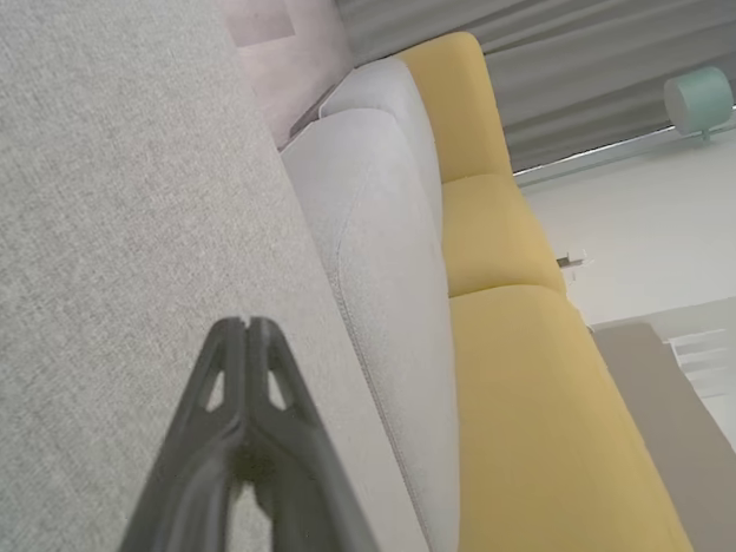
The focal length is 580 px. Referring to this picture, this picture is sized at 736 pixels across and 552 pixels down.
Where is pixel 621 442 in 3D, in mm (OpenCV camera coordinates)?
(447, 302, 1142)

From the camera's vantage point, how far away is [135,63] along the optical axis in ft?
0.720

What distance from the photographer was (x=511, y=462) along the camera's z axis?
3.663 feet

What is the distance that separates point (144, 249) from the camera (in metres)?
0.193

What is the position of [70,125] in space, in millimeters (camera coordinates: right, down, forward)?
(-94, -49, 171)

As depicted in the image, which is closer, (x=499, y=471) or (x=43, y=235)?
(x=43, y=235)

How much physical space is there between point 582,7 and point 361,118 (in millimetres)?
2548

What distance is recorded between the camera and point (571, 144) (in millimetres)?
3733

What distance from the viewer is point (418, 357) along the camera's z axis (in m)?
0.827

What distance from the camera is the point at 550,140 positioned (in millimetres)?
3730

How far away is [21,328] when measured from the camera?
135 millimetres

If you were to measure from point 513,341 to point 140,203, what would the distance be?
4.536 ft

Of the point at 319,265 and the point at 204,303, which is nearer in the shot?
the point at 204,303

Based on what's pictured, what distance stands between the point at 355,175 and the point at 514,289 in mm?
933

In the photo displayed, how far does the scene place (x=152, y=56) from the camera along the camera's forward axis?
0.238 m

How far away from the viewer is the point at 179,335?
7.95 inches

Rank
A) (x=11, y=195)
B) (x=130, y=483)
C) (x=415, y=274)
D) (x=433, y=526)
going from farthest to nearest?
(x=415, y=274)
(x=433, y=526)
(x=130, y=483)
(x=11, y=195)

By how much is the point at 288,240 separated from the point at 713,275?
210.8cm

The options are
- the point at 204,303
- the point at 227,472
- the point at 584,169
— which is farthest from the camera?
the point at 584,169

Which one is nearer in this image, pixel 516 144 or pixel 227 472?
pixel 227 472

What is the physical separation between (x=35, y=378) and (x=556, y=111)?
3.838 metres

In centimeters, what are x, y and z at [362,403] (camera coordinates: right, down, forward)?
(-0.4, 9.1, 41.6)

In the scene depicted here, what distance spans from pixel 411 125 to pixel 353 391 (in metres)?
1.553
